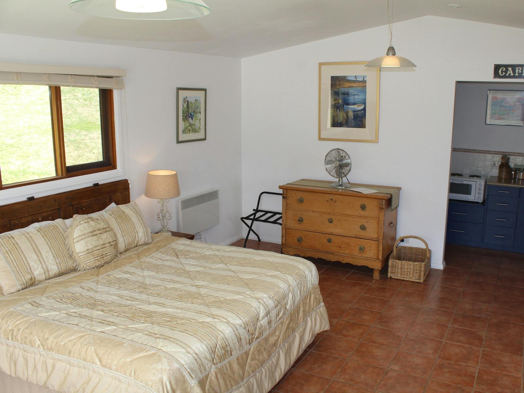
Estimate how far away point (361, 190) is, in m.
5.02
